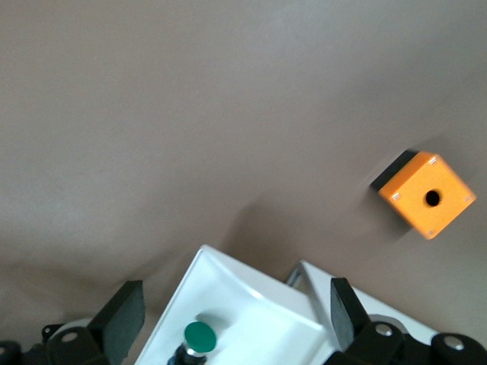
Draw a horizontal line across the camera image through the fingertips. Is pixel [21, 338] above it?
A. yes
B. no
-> B
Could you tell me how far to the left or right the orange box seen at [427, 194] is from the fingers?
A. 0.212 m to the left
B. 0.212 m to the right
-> B
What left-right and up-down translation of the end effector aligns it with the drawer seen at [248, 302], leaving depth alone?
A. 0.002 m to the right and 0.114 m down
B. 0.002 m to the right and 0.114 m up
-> A
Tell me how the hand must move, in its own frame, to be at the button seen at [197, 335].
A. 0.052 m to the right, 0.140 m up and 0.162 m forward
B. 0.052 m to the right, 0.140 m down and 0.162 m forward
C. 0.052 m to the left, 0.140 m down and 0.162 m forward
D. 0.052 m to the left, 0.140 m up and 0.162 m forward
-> C
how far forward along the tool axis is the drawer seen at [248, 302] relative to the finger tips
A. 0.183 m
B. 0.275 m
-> A
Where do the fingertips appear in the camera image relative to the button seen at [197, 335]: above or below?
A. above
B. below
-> A
